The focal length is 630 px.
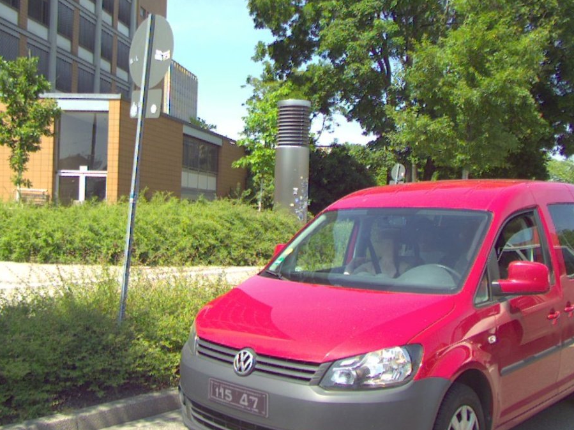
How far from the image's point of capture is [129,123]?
22.4m

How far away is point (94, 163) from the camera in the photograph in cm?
2577

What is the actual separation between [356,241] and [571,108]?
3128cm

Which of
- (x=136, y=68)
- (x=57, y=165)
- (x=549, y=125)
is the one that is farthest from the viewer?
(x=549, y=125)

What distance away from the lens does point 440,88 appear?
1105cm

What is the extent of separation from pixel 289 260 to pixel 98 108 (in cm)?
1832

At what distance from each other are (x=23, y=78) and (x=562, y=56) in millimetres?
25528

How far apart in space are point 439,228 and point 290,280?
2294 mm

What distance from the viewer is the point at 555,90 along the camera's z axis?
1384 inches

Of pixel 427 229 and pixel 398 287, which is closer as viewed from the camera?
pixel 398 287

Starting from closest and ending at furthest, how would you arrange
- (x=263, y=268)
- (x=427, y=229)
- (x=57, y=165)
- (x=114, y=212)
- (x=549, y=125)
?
(x=263, y=268), (x=427, y=229), (x=114, y=212), (x=57, y=165), (x=549, y=125)

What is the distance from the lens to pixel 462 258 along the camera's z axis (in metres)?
4.86

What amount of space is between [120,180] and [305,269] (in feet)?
60.3

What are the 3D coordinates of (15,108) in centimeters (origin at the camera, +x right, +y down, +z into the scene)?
(-716, -274, 1585)

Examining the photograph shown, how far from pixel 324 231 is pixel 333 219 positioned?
32 cm

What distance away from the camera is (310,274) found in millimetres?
4716

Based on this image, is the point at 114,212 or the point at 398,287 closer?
the point at 398,287

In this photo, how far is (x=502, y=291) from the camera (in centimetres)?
408

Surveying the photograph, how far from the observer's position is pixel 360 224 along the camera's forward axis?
5.78 metres

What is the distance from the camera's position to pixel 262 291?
4178mm

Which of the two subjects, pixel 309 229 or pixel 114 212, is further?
pixel 114 212

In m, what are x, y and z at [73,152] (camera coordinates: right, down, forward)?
(-8.24, -2.36, 23.52)

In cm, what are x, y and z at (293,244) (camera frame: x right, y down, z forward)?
(3, 22, 502)
